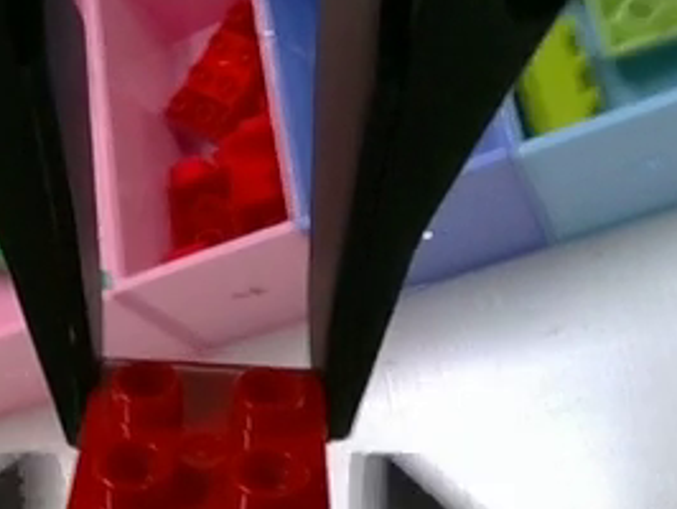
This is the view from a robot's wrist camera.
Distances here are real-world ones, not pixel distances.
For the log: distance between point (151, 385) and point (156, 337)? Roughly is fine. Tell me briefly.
Roughly 28 cm.
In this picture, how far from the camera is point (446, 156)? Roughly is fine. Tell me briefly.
Maybe 11 cm.
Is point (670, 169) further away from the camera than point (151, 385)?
yes
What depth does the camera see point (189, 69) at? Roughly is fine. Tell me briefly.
The depth is 46 cm.
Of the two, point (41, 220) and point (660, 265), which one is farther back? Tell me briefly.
The more distant is point (660, 265).
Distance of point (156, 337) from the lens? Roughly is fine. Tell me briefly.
Approximately 40 cm.
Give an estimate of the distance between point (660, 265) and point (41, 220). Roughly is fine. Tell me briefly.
I get 30 cm.
